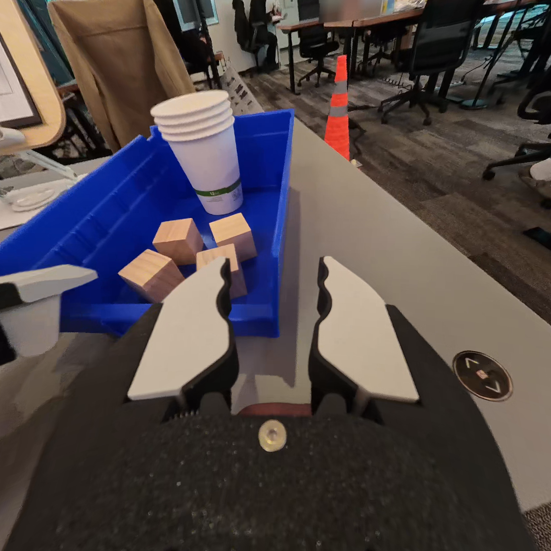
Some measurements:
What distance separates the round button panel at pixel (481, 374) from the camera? Roughly 0.17m.
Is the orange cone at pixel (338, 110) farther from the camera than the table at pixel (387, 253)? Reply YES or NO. YES.
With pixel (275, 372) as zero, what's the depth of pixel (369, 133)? Roughly 2.10m.
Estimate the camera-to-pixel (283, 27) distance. Roughly 3.13m.
